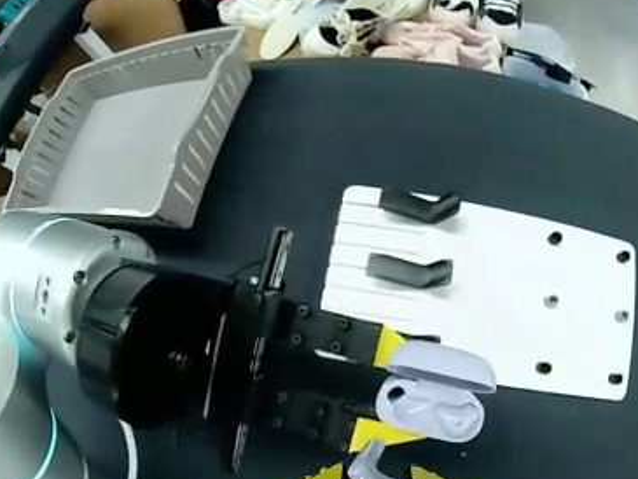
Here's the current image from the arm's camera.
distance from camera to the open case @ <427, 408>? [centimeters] Roughly 14.2 centimeters.
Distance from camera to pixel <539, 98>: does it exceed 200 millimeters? yes
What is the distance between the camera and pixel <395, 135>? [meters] Pixel <395, 135> sits about 0.370 meters away.
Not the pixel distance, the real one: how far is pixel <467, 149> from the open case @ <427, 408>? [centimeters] Around 28.6 centimeters, point to point.
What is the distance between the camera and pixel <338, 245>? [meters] Roughly 0.332 meters.
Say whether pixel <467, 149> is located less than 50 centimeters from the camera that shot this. yes
